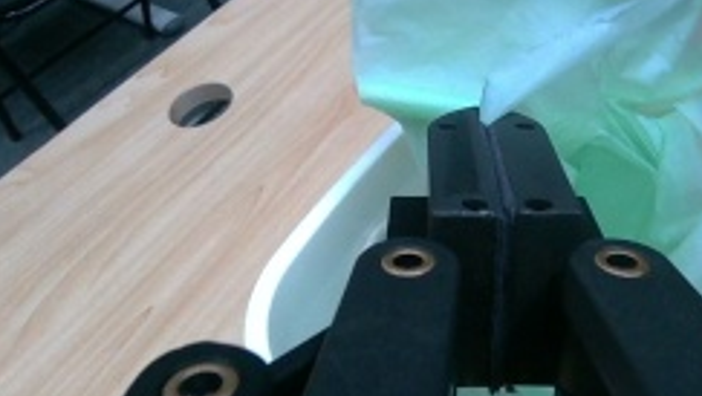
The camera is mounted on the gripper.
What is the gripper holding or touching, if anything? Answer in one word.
Bag
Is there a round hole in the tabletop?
Yes, there is.
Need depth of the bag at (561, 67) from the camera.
Approximately 126 mm.
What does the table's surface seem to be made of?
It seems to be made of light wood or a wood-look laminate.
